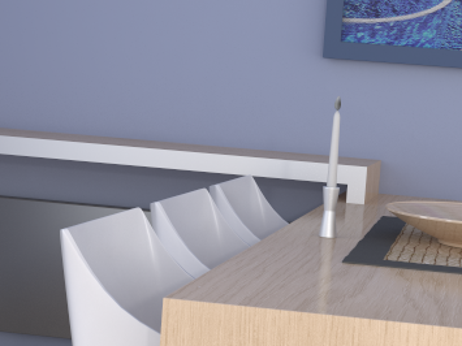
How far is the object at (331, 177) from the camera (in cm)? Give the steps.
Endpoints: (338, 97), (327, 237)
Real span: about 34.5 cm
Span in pixels = sqrt((338 - 327)^2 + (237 - 97)^2) = 140 px
Focal length: about 1150 px
Distance from the camera = focal length * real span / span in pixels = 1150 * 34.5 / 140 = 283.4 cm
